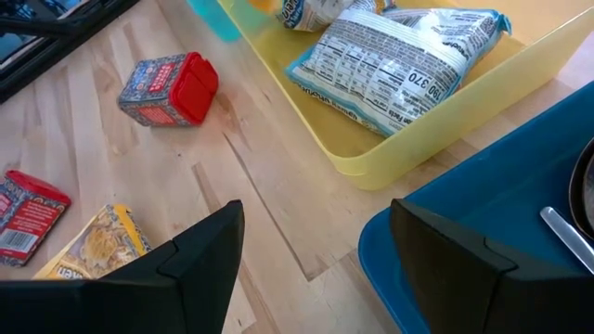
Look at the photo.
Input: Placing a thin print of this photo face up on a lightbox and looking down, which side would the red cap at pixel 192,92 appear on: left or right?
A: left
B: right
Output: A
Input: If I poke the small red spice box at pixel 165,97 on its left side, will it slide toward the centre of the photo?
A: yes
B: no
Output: A
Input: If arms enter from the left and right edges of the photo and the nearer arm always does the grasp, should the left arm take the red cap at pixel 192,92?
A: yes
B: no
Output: A
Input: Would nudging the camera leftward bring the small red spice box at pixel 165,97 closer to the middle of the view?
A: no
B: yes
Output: B
